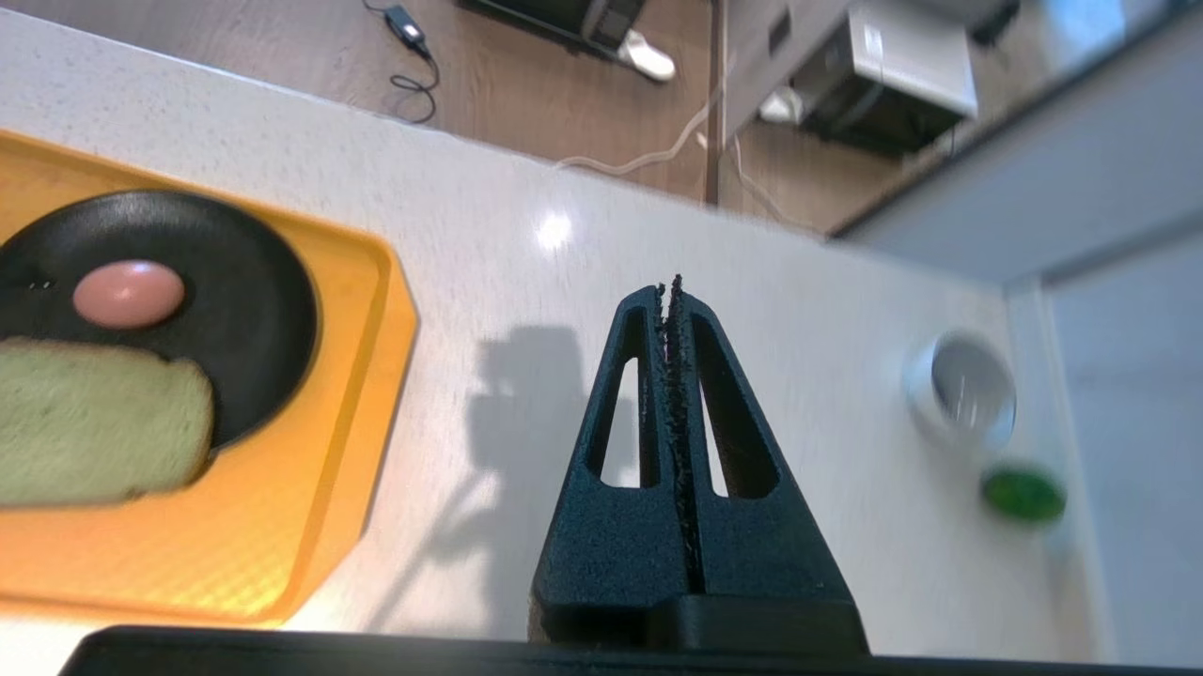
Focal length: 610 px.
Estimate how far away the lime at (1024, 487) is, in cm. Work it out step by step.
Actual size ≈ 6.3 cm
Edge pixels: (1019, 521), (1028, 463)
Size in the image = √((1028 − 1019)² + (521 − 463)²) = 59 px
Distance from the camera = focal length × actual size ÷ size in the image = 610 × 6.3 ÷ 59 = 65.1 cm
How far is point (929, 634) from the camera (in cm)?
56.0
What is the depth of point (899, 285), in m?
0.68
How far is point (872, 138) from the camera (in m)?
1.82
